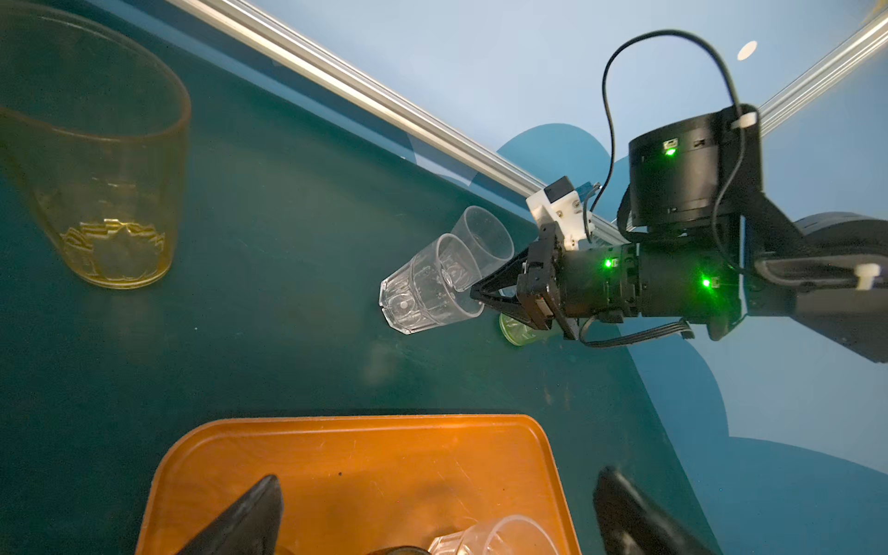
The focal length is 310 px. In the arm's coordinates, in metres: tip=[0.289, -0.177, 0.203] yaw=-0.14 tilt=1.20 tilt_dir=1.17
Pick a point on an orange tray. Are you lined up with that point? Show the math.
Orange tray: at (384, 480)
Going straight down, the gripper lands at: (287, 531)
Error right in the picture ≈ 0.069 m
Error up in the picture ≈ 0.036 m
Picture right, in the arm's axes = (cos(yaw), sin(yaw)) = (cos(-0.14), sin(-0.14)) = (0.990, -0.140)
Picture up, in the arm's axes = (-sin(yaw), cos(yaw)) = (0.140, 0.990)
Move = error right × picture right + error up × picture up = 0.069 × (0.990, -0.140) + 0.036 × (0.140, 0.990) = (0.073, 0.026) m
New position = tip + move = (0.289, -0.177) + (0.073, 0.026) = (0.362, -0.151) m
Distance to move = √(0.073² + 0.026²) = 0.077 m
Lined up (within 0.02 m)? 0.077 ≥ 0.02, so no
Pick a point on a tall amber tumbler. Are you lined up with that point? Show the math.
Tall amber tumbler: at (109, 239)
Going straight down, the gripper lands at: (287, 531)
Error right in the picture ≈ -0.152 m
Error up in the picture ≈ 0.130 m
Picture right, in the arm's axes = (cos(yaw), sin(yaw)) = (cos(-0.14), sin(-0.14)) = (0.990, -0.140)
Picture up, in the arm's axes = (-sin(yaw), cos(yaw)) = (0.140, 0.990)
Move = error right × picture right + error up × picture up = -0.152 × (0.990, -0.140) + 0.130 × (0.140, 0.990) = (-0.132, 0.150) m
New position = tip + move = (0.289, -0.177) + (-0.132, 0.150) = (0.157, -0.027) m
Distance to move = √((-0.132)² + 0.150²) = 0.200 m
Lined up (within 0.02 m)? 0.200 ≥ 0.02, so no
